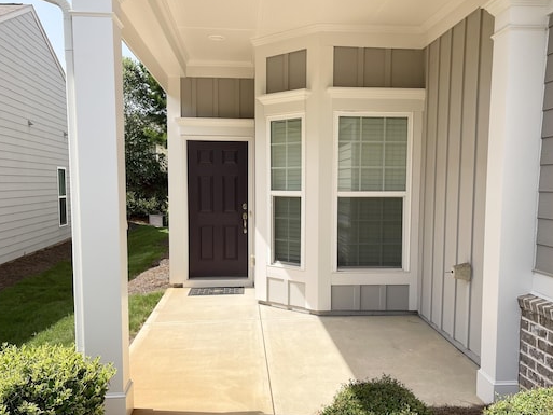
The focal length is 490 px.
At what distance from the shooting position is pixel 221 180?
676 centimetres

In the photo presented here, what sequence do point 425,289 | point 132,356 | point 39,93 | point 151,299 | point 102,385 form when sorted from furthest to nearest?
point 39,93 → point 151,299 → point 425,289 → point 132,356 → point 102,385

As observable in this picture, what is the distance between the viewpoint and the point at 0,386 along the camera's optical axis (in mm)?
2014

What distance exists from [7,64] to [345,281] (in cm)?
738

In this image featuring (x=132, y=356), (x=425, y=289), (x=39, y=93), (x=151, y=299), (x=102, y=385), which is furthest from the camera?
(x=39, y=93)

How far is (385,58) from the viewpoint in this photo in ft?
16.5

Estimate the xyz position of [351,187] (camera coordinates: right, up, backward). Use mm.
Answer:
(788, 211, -5103)

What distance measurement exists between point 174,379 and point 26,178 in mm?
7407

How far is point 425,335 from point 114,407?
2868 millimetres

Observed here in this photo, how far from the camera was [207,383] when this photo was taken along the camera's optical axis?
3.52 m

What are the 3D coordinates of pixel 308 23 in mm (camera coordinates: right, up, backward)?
(316, 1787, -4825)

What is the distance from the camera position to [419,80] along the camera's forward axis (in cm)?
506

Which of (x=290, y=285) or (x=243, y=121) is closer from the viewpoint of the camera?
(x=290, y=285)

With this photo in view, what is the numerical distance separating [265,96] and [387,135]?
53.4 inches

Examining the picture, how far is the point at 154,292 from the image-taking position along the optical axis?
635 centimetres

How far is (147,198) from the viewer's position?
1551 centimetres

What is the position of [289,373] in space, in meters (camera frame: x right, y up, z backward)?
(0.10, -1.27, -3.69)

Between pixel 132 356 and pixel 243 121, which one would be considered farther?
pixel 243 121

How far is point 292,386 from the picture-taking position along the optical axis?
344cm

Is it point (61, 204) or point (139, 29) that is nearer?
point (139, 29)

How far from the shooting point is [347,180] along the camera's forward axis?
509cm

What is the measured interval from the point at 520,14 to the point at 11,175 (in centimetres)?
853

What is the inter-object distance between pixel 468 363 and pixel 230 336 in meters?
2.10
